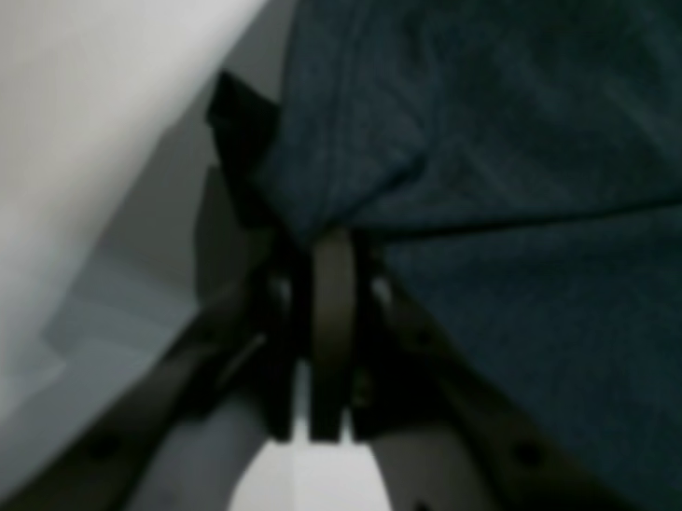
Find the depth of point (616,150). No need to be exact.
18 cm

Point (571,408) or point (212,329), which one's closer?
point (212,329)

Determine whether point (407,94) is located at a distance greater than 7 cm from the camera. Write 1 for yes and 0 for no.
1

